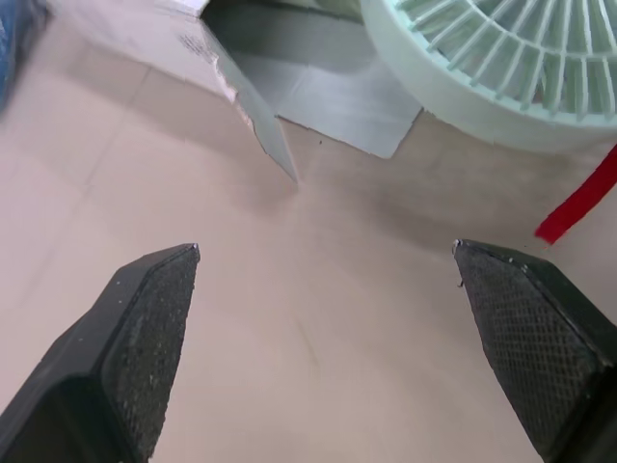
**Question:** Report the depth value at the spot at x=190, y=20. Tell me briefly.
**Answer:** The spot at x=190, y=20 is at a depth of 18.4 cm.

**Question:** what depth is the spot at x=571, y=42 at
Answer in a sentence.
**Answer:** The distance from the camera to the spot at x=571, y=42 comes out to 11.7 cm.

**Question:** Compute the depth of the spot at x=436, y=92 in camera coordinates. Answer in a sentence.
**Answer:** The spot at x=436, y=92 lies at roughly 13.1 cm from the camera.

